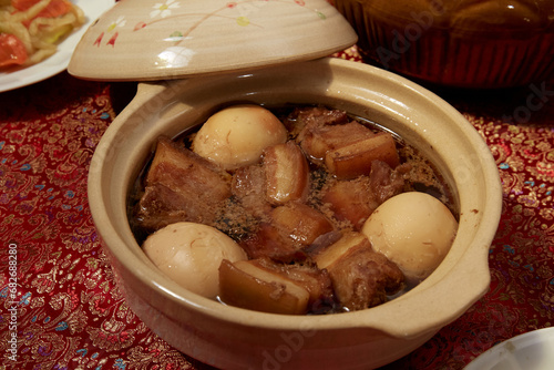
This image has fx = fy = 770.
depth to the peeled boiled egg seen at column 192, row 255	38.7 cm
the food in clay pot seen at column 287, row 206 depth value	42.6 cm
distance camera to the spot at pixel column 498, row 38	49.5 cm
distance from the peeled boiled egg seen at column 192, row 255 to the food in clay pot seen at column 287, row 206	6.7 cm
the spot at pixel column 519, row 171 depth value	51.8 cm
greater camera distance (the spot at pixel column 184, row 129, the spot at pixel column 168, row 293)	the spot at pixel column 184, row 129
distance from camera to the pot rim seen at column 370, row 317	33.4 cm
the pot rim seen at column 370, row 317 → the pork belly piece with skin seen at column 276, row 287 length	5.2 cm
